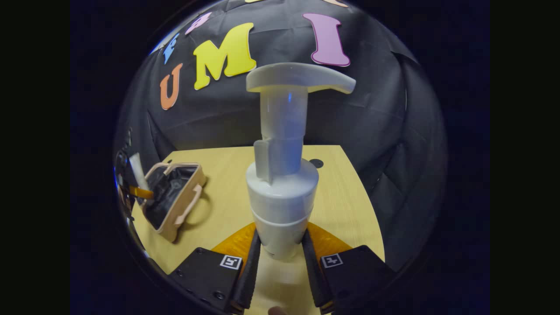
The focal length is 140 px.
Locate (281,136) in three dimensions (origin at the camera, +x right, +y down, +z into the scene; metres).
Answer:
(0.002, -0.019, 0.070)

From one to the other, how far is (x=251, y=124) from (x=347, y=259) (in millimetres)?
686

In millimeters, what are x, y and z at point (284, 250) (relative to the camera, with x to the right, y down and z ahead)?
(7, 88, 120)

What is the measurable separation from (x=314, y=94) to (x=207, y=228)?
0.693m

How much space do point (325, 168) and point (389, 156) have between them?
22.08 inches

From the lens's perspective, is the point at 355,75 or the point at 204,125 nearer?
the point at 355,75

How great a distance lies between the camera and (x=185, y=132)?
0.715m

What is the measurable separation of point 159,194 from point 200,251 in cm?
52.6

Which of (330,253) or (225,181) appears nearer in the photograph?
(330,253)

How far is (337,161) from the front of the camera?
0.534 meters

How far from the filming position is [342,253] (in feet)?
0.249

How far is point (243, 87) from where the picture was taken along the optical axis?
0.527m

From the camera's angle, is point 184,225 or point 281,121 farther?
point 184,225

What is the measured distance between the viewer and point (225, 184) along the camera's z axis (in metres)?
0.473

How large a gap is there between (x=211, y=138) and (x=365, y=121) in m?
0.827

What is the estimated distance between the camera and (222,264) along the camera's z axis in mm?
69

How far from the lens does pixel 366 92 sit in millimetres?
482

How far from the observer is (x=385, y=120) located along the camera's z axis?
0.558 metres

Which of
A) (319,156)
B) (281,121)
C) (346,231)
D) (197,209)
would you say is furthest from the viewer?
(319,156)

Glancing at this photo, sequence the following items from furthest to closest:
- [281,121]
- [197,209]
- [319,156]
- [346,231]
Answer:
1. [319,156]
2. [197,209]
3. [346,231]
4. [281,121]

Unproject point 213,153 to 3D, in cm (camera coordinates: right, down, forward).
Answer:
(-32.6, -10.2, 68.5)

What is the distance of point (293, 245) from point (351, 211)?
292 millimetres

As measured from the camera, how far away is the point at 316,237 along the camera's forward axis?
0.362 ft
